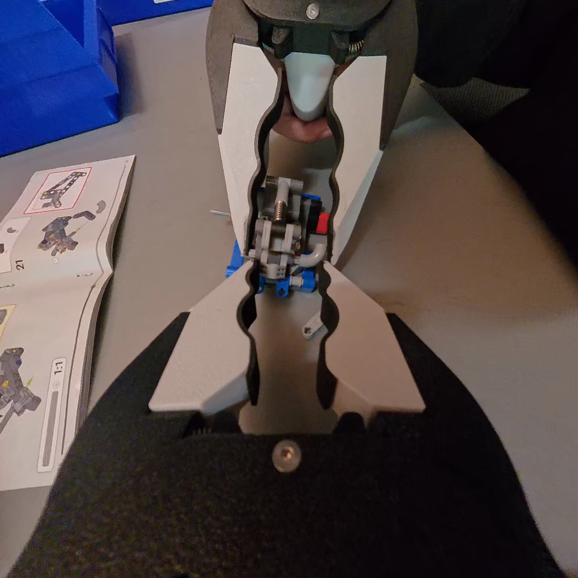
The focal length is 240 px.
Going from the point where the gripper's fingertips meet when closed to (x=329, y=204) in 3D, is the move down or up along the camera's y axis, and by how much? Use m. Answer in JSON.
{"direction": "up", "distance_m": 0.056}

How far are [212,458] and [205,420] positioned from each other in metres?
0.01

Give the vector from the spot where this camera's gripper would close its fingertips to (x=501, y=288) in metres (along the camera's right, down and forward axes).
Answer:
(0.142, 0.014, 0.009)

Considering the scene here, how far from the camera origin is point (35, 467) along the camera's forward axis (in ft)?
0.46

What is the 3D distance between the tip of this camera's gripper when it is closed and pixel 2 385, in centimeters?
19.9

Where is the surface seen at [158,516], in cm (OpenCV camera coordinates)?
(-2.3, 3.9, 4.2)

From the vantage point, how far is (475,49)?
17.9 centimetres

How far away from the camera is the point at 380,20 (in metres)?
0.11

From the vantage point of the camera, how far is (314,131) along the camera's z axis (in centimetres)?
17.1

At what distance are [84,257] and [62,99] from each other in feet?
0.58

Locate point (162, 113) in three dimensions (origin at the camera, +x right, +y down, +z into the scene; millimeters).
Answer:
(-141, -196, 270)

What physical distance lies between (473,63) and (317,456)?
0.28 metres

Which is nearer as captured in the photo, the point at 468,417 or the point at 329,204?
the point at 468,417

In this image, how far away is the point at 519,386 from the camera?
0.14m

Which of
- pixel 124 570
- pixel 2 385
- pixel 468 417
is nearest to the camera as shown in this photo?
pixel 124 570

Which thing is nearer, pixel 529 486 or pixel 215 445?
pixel 215 445

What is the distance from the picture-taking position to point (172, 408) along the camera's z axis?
62 mm

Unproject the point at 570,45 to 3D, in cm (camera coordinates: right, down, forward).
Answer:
(18.2, -15.8, 15.7)

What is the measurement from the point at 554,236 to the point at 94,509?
0.887 feet

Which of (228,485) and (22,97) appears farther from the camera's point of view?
(22,97)

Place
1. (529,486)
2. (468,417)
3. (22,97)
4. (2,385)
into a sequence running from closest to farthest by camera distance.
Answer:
(468,417) → (529,486) → (2,385) → (22,97)

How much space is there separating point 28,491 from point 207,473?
6.99 inches

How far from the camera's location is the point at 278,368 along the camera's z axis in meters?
0.15

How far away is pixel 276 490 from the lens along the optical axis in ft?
0.15

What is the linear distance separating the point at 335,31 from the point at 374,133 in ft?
0.16

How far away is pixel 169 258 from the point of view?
0.633 ft

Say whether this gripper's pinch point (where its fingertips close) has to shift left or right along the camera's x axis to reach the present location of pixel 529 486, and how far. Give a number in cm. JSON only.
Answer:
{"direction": "right", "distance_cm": 11.9}
